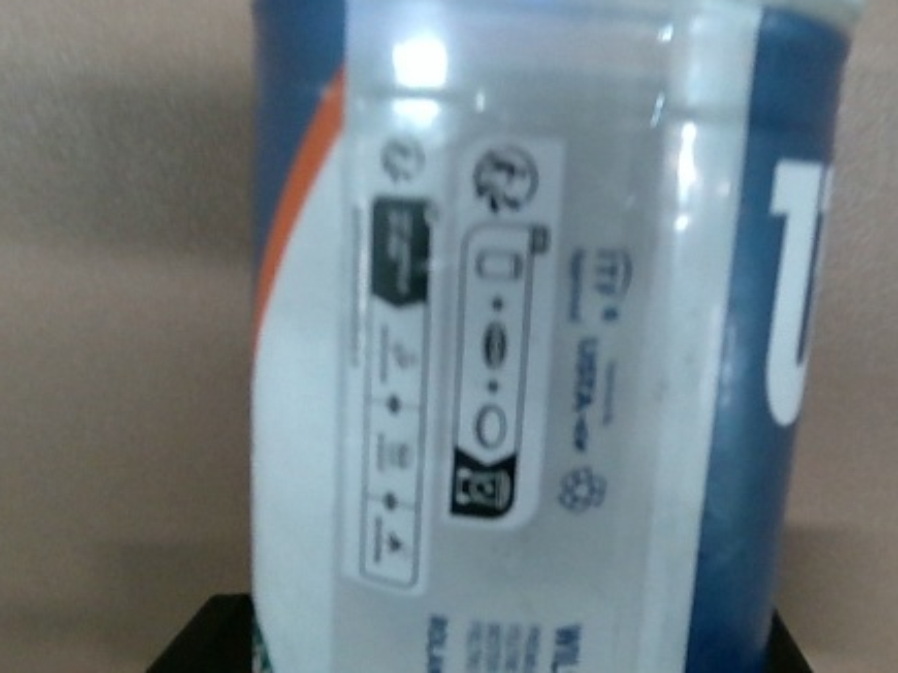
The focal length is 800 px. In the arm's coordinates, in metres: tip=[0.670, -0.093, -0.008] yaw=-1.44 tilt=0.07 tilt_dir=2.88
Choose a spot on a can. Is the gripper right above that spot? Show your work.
Can: pixel (546, 178)
Where the gripper would land: (491, 605)
Error right in the picture ≈ 0.013 m
Error up in the picture ≈ 0.087 m
Picture right, in the arm's axes = (cos(yaw), sin(yaw)) = (cos(-1.44), sin(-1.44)) = (0.130, -0.991)
Picture up, in the arm's axes = (-sin(yaw), cos(yaw)) = (0.991, 0.130)
Move = error right × picture right + error up × picture up = 0.013 × (0.130, -0.991) + 0.087 × (0.991, 0.130) = (0.088, -0.002) m
Target = tip + move = (0.670, -0.093) + (0.088, -0.002) = (0.758, -0.095) m
Distance to move = √(0.088² + (-0.002)²) = 0.088 m
Lined up (within 0.02 m)? 0.088 ≥ 0.02, so no
